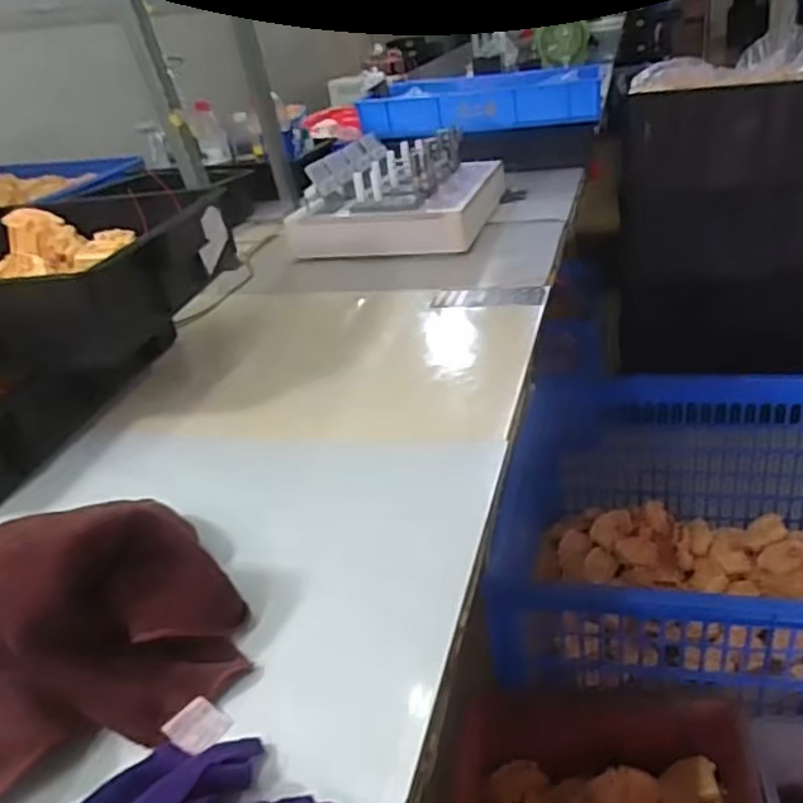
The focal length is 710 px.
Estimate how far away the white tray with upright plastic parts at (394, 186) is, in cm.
129.9
